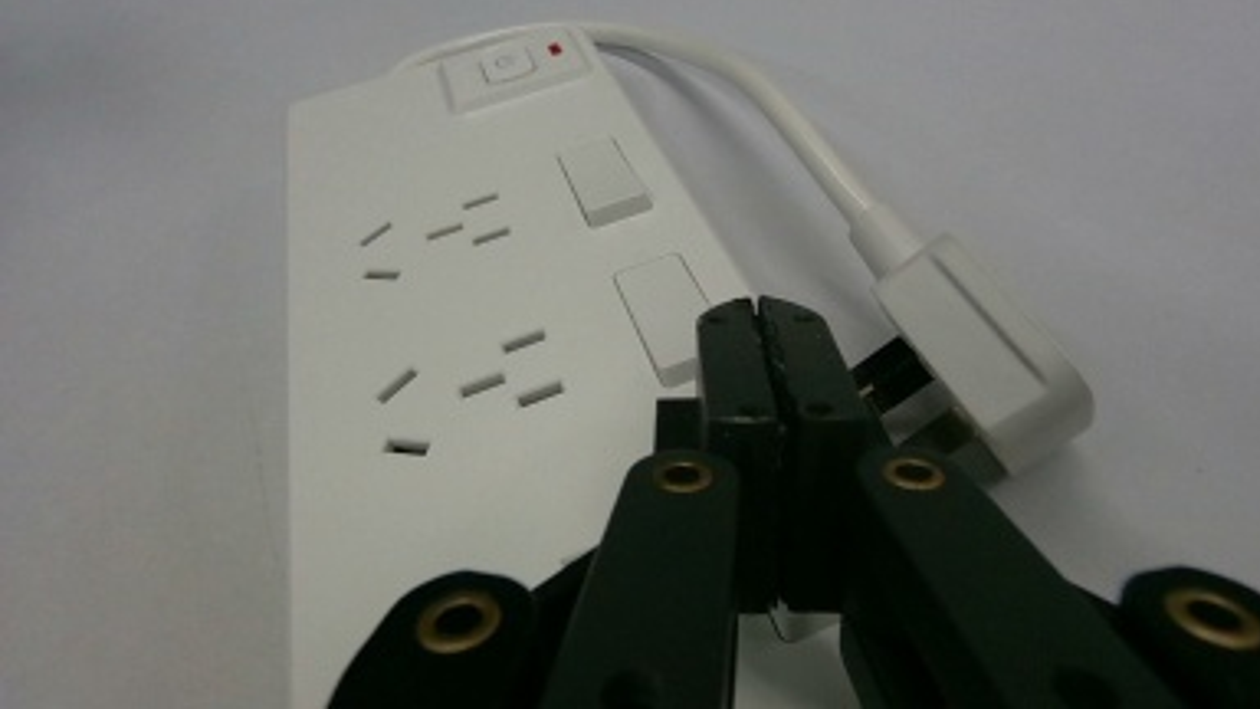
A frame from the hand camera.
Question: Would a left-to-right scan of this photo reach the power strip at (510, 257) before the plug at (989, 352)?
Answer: Yes.

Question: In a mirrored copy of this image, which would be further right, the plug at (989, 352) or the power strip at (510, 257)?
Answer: The power strip.

